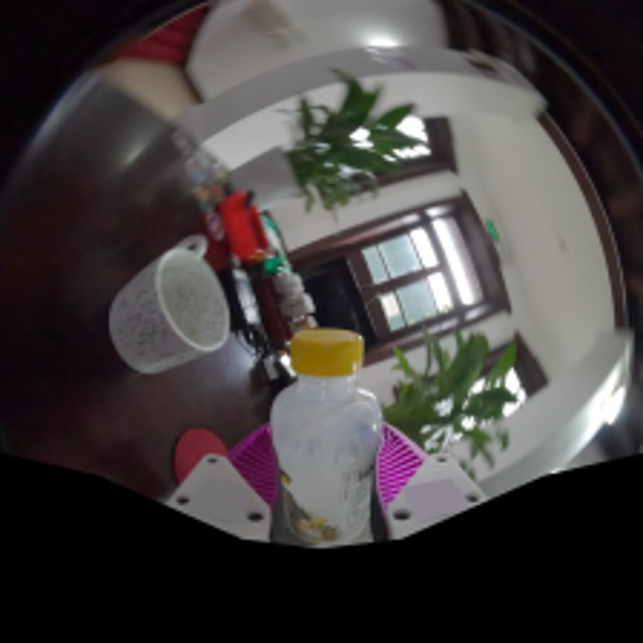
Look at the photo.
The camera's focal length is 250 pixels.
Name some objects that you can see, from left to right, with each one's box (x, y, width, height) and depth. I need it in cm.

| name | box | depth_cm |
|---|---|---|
| white speckled mug | [109, 235, 121, 138] | 23.4 |
| red object | [175, 428, 55, 57] | 19.8 |
| red object | [201, 215, 29, 55] | 39.5 |
| red object | [218, 192, 52, 72] | 43.9 |
| green potted plant | [233, 69, 192, 143] | 48.2 |
| window | [293, 195, 218, 170] | 341.6 |
| window | [353, 115, 103, 72] | 284.8 |
| green potted plant | [385, 330, 132, 147] | 57.1 |

